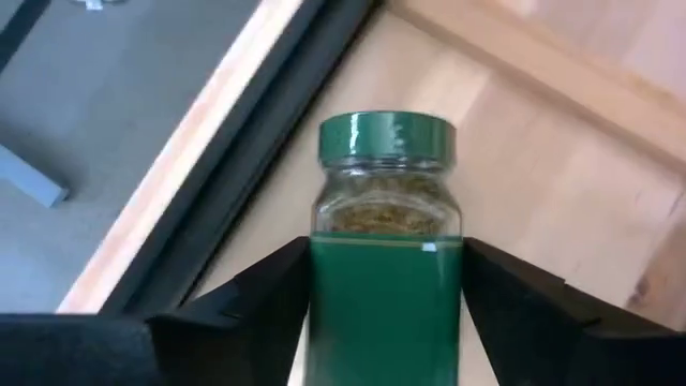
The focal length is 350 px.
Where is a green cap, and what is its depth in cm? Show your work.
Location: (375, 134)
Edge pixels: (319, 137), (453, 139)
Span in pixels = sqrt((453 - 319)^2 + (139 - 137)^2) = 134 px
True span ≈ 3.7 cm
Depth = focal length * true span / span in pixels = 350 * 3.7 / 134 = 9.7 cm
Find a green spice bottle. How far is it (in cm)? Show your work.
Location: (387, 221)
Edge pixels: (312, 247), (459, 252)
Span in pixels = sqrt((459 - 312)^2 + (252 - 247)^2) = 147 px
True span ≈ 3.9 cm
Depth = focal length * true span / span in pixels = 350 * 3.9 / 147 = 9.3 cm
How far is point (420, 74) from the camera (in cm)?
13.9
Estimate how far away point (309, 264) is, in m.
0.097
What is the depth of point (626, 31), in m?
0.144
